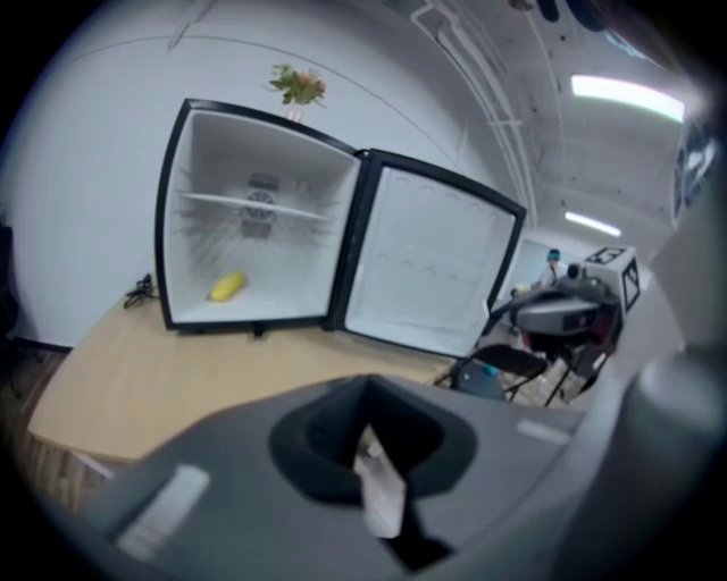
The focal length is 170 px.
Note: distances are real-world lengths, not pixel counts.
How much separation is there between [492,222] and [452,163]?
1805 millimetres

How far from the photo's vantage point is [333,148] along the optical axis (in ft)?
1.00

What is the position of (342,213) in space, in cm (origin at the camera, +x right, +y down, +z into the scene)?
(-5.5, -18.5, 38.9)

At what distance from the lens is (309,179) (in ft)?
1.56

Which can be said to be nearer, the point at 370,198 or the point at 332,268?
the point at 370,198

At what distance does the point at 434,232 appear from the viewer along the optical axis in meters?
0.36

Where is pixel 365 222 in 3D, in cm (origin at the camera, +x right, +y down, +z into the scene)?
(0.0, -14.8, 35.9)

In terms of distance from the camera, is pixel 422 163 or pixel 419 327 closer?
pixel 422 163

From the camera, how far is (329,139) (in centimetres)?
29.2

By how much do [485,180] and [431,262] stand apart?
2763mm

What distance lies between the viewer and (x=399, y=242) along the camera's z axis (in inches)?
14.86

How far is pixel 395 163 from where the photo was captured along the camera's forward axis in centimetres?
31.8

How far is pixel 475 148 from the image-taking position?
1.60 meters

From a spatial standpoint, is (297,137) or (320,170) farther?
(320,170)

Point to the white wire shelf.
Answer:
(260, 205)

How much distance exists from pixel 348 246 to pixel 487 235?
0.33 metres

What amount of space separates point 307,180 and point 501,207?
0.55m

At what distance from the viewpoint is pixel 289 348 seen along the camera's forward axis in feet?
1.22
